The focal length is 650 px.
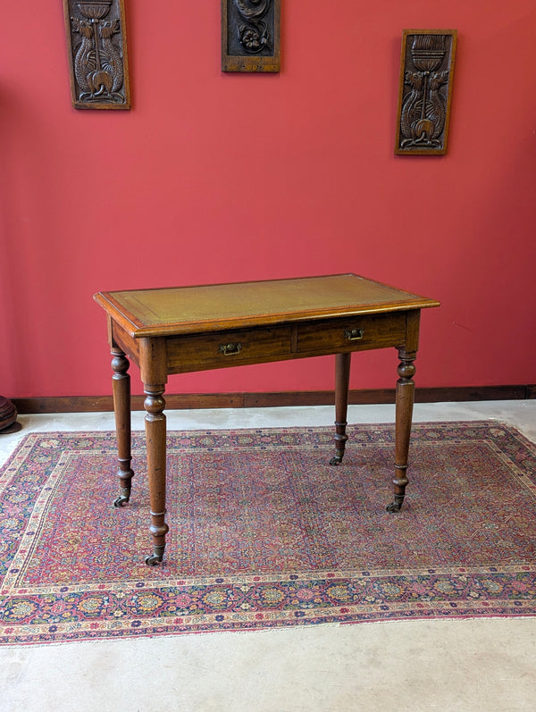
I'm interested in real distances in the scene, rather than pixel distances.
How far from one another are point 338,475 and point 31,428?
1.68 metres

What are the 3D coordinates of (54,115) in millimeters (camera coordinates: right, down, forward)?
(-1092, -1231, 3334)

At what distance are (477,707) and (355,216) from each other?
2575 mm

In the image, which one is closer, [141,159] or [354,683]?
[354,683]

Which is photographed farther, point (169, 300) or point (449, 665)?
point (169, 300)

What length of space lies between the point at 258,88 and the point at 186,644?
2.70m

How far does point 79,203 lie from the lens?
3.46 meters

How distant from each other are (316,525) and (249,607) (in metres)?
0.55

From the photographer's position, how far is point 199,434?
11.3ft

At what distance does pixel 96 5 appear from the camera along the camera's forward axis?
3.18m

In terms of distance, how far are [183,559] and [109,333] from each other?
90cm

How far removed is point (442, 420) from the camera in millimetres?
3633

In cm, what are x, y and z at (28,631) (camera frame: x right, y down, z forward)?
(-73, 84, 199)

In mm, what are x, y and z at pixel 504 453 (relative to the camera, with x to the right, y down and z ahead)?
(1170, 482, 3221)

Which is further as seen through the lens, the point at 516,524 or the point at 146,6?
the point at 146,6

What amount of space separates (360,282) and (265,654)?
1.58 metres

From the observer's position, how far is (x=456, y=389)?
12.9 feet

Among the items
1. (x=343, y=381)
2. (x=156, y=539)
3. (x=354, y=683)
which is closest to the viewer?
(x=354, y=683)

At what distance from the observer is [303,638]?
197 cm

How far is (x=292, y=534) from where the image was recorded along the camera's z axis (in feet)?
8.23

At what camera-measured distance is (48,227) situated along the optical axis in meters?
3.47

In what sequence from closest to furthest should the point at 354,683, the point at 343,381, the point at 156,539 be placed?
the point at 354,683
the point at 156,539
the point at 343,381

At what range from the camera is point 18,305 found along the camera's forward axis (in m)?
3.56
